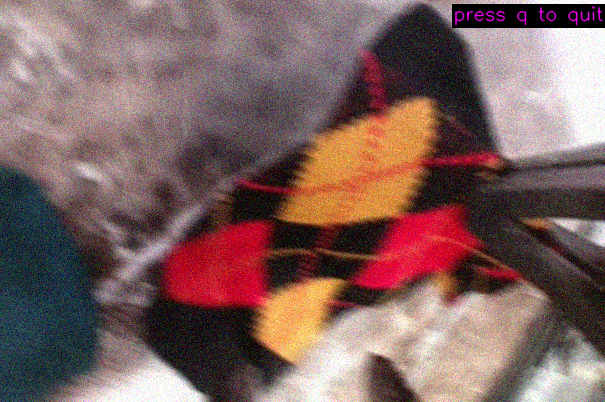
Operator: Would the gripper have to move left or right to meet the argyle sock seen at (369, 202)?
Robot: right
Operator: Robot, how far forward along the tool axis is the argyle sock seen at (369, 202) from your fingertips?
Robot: 36 millimeters
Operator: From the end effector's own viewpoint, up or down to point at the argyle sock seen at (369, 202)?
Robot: up
